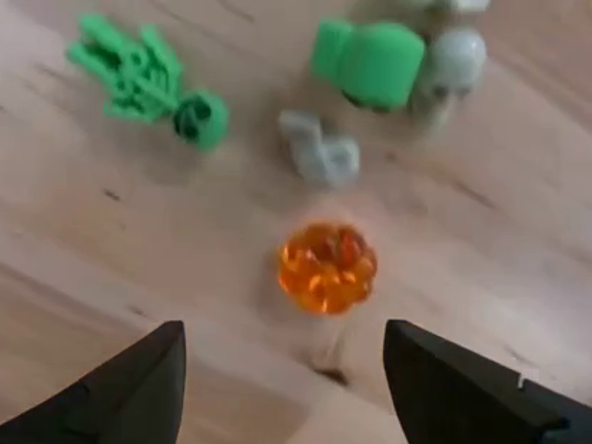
How far forward, along the gripper's axis, is the orange trinket at (x=326, y=268) from the tips of the jaws, in centimetres? Reply in plain English.
0.7 cm forward.
Estimate how far from the lens the green skeleton at (x=143, y=72) is. I need it in centimetres. Reply in plain English.
9.5 cm or so.
How far to the side of the end effector does the green blob at (x=366, y=56) lie, in centimetres? Reply in plain English.
I'd say 0.8 cm to the right.
Relative to my gripper, is the green skeleton at (x=143, y=72) on the left or the right? Reply in plain English.
Left, I think.
left/right + up/down from the gripper's centerline to the orange trinket at (x=326, y=268)
I need it in centimetres. Reply in plain English.
Shift it 0.8 cm to the right and 1.5 cm up.
